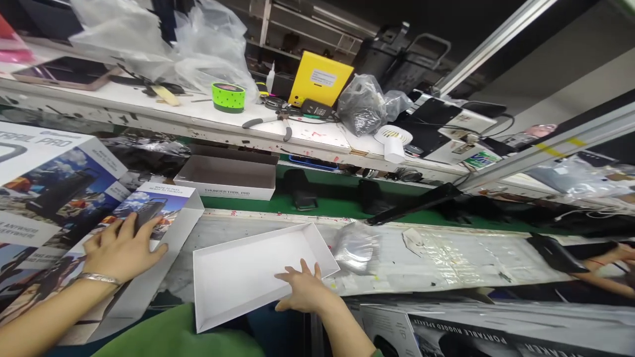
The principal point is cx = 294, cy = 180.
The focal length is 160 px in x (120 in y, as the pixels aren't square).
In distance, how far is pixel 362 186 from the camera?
0.899m

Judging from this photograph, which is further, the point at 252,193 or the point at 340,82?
the point at 252,193

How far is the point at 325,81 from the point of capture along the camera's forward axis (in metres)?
0.383

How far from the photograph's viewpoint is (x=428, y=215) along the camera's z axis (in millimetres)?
964

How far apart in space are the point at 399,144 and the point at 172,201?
1.973ft

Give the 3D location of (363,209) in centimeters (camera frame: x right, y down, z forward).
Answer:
(36.1, 19.9, 81.3)

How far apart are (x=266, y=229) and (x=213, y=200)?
0.270 meters

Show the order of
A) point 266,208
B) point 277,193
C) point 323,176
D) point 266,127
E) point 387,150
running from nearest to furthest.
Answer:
point 266,127 → point 387,150 → point 266,208 → point 277,193 → point 323,176

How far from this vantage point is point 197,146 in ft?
2.078

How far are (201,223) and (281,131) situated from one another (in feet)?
1.651

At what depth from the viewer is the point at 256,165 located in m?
0.711

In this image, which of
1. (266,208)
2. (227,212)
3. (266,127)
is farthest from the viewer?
(266,208)

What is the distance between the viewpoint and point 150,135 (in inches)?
30.69

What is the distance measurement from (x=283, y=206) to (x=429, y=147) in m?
0.560

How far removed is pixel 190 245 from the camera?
1.606ft

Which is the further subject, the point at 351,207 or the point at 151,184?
the point at 351,207

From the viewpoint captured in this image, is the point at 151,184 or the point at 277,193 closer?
the point at 151,184

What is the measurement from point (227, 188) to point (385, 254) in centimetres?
74.7

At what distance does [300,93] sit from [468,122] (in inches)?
16.46

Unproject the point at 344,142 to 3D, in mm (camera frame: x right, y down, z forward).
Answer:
(114, -116, 357)

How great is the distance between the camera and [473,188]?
1.489 ft

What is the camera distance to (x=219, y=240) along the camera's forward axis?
519 mm

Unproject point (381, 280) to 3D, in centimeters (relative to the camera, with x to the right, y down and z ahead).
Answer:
(31.6, 48.2, 56.7)
